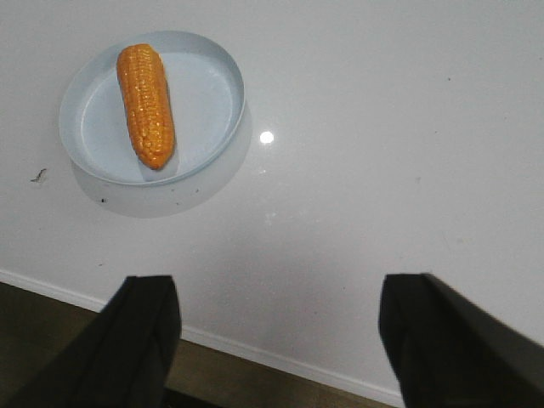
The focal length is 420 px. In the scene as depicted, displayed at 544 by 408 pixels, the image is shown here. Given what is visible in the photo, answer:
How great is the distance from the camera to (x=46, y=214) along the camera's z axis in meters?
0.39

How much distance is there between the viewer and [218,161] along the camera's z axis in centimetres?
40.0

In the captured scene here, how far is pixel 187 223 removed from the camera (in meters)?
0.38

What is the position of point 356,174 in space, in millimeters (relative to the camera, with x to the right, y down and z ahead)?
(79, -18, 380)

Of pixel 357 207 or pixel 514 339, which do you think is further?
pixel 357 207

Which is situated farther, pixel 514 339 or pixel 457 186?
pixel 457 186

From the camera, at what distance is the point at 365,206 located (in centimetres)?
36.6

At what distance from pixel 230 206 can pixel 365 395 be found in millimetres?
186

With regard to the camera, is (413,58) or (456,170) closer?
(456,170)

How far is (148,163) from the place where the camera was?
0.38 m

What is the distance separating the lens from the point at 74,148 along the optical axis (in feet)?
1.33

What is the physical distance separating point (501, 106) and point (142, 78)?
33.7cm

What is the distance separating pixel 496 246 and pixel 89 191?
0.36 m

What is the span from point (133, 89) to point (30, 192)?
14.2 centimetres

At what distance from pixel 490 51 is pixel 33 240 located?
0.47 m

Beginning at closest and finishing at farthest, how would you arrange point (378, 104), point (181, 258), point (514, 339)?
point (514, 339)
point (181, 258)
point (378, 104)

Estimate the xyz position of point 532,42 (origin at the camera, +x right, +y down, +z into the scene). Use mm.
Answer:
(266, -154, 426)

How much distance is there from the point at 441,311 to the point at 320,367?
246 mm

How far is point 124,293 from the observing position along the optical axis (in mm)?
102

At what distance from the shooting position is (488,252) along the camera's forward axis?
1.116ft

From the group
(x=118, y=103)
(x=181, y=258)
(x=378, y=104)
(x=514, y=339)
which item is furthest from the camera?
(x=118, y=103)

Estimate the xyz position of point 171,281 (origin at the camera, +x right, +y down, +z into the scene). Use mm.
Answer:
(-25, 22, 107)

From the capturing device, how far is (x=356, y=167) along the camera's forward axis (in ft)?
1.26
